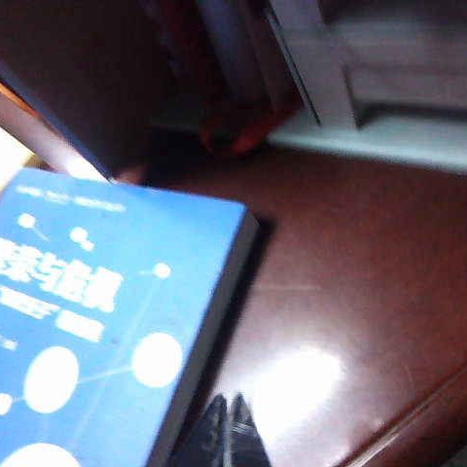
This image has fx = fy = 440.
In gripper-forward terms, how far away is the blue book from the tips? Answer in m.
0.105m
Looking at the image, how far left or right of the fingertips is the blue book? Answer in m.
left 0.077m
